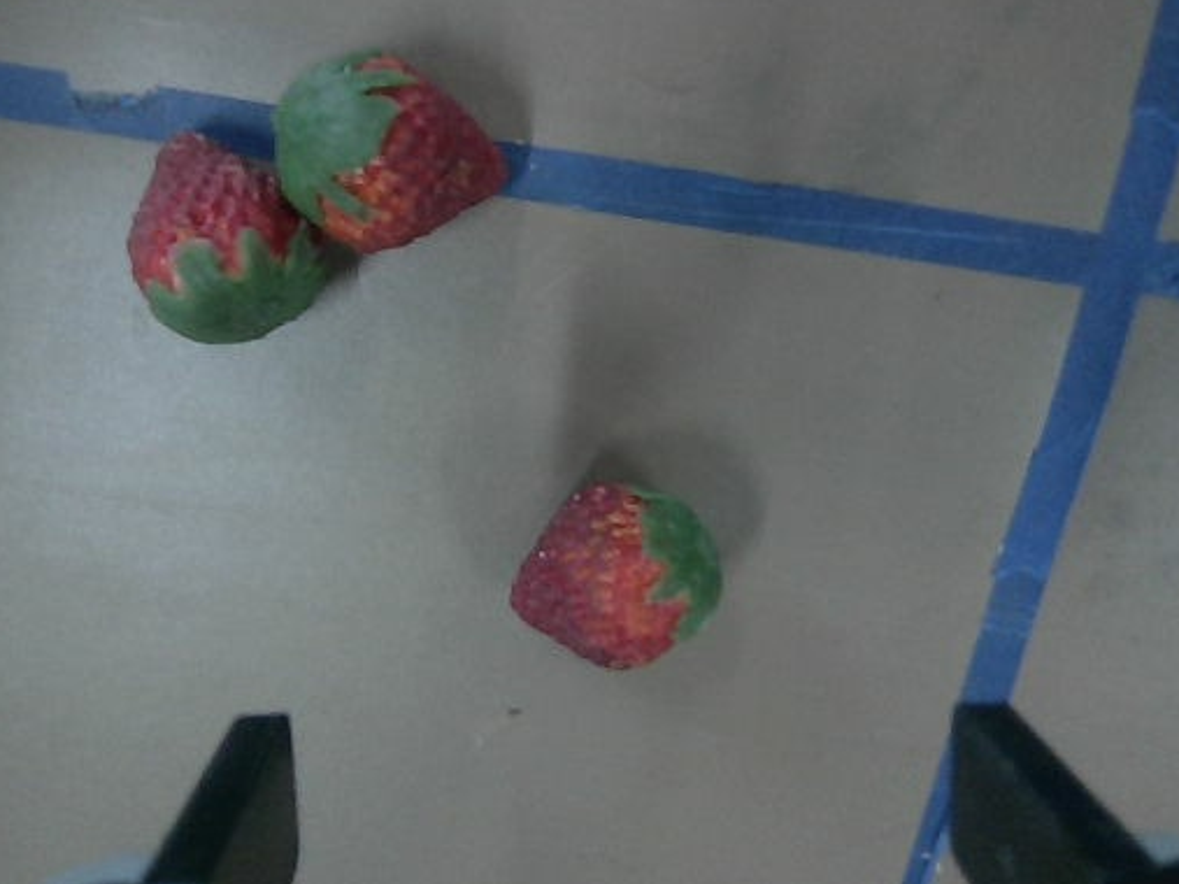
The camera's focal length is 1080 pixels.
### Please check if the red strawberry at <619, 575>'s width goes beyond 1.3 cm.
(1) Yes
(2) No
(1) Yes

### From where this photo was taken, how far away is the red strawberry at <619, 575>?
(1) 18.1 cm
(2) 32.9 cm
(1) 18.1 cm

